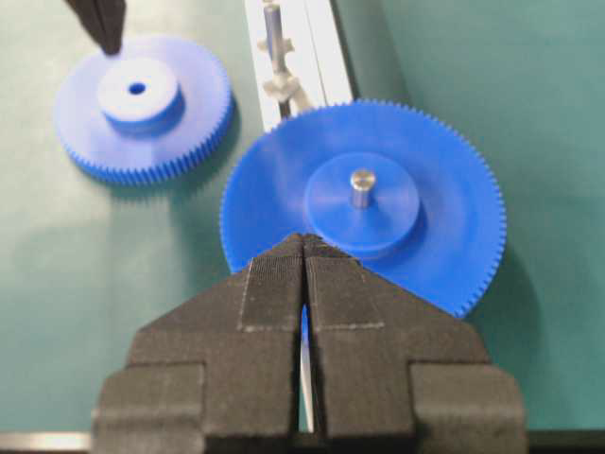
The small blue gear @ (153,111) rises 2.4 cm from the work surface.
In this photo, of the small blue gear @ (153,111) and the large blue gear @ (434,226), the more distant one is the small blue gear.
